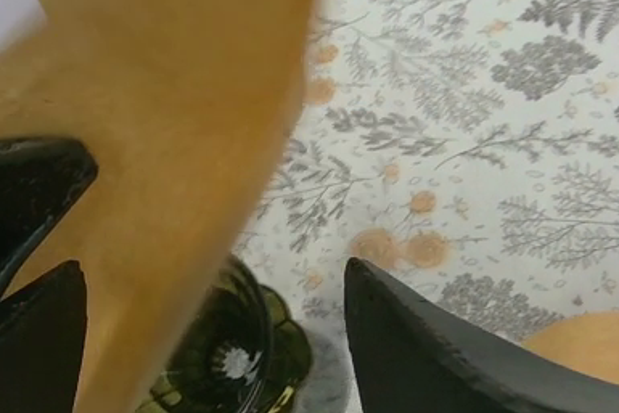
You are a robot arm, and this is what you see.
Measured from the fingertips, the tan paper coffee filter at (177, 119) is 4.0cm away.
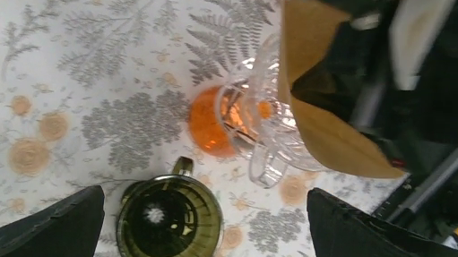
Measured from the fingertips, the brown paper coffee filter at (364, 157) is 10.7cm away.
